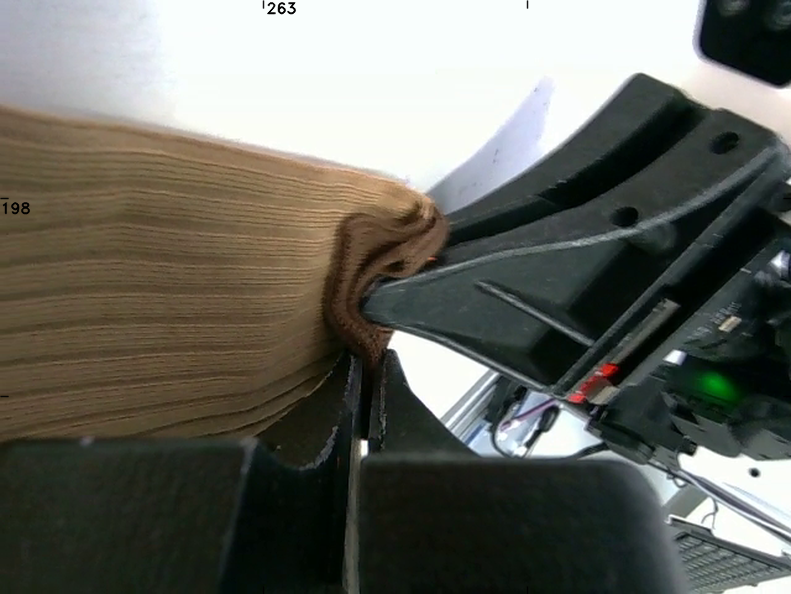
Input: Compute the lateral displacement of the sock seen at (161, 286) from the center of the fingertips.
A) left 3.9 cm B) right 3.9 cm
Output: A) left 3.9 cm
